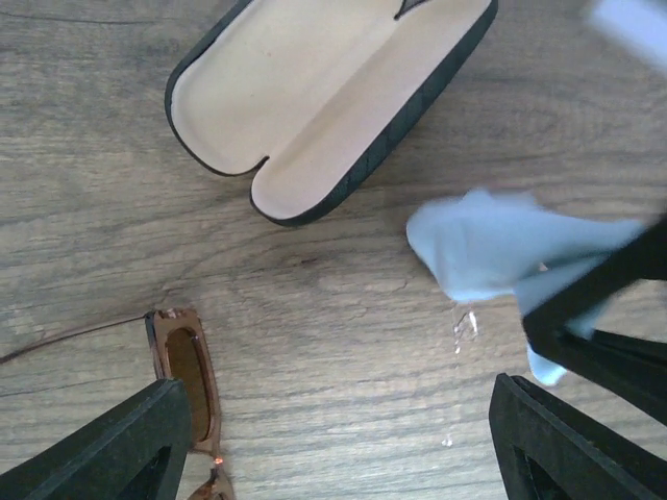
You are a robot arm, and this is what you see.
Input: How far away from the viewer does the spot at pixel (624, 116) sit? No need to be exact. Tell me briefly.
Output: Somewhere near 24 cm.
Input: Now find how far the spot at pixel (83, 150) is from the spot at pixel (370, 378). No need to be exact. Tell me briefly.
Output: My estimate is 19 cm.
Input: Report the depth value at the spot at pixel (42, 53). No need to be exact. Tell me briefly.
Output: The spot at pixel (42, 53) sits about 22 cm away.
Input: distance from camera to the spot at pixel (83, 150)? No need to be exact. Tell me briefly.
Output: Somewhere near 21 cm.
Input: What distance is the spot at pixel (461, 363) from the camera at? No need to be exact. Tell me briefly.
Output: The spot at pixel (461, 363) sits about 22 cm away.
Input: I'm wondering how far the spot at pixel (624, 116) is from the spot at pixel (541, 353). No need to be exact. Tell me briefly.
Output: 19 cm
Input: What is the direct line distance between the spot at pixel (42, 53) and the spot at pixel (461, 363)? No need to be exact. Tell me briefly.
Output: I'd say 28 cm.
